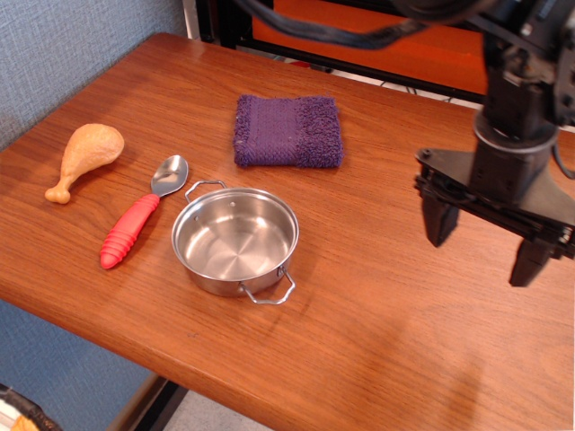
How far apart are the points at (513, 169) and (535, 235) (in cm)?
4.8
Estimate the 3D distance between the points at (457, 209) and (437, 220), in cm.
2.7
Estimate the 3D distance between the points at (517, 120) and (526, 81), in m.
0.02
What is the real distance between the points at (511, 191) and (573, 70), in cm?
7.9
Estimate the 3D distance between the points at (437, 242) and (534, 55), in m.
0.14
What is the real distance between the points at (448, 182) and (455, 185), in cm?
0.5
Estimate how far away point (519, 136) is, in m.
0.26
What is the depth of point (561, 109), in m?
0.24
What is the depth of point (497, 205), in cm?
30.1
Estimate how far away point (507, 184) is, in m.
0.29
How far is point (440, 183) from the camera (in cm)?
33.0
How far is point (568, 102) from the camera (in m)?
0.24
